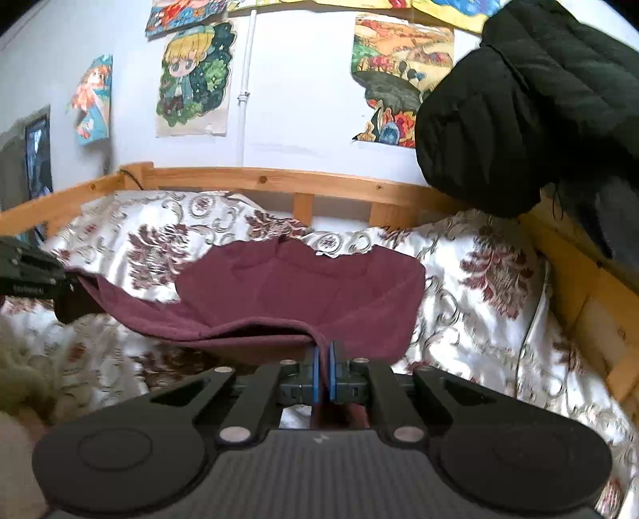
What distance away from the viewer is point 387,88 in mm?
606

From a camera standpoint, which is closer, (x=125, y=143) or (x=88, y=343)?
(x=88, y=343)

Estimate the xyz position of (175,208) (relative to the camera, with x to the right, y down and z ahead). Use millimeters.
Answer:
(-346, -162, 622)

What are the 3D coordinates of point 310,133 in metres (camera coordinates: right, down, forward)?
(-0.030, -0.365, 0.692)

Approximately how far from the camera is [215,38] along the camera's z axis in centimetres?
59.1

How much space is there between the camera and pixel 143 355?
352mm

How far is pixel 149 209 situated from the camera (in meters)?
0.58

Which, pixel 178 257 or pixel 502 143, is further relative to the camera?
pixel 178 257

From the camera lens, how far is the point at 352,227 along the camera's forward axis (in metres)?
0.74

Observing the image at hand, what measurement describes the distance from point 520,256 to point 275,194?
22.80 inches

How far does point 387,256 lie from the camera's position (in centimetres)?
54.4

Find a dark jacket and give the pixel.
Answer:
(518,107)

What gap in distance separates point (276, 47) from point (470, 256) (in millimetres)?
695

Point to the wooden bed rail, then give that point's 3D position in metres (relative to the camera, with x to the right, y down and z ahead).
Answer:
(280, 179), at (-0.103, -0.236, 0.686)

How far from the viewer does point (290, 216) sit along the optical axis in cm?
74.2

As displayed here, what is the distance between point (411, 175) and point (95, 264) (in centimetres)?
74.6

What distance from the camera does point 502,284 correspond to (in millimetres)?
442

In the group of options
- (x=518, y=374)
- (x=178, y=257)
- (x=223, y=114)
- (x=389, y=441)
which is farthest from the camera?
(x=223, y=114)

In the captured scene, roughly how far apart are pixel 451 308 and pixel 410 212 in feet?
1.02
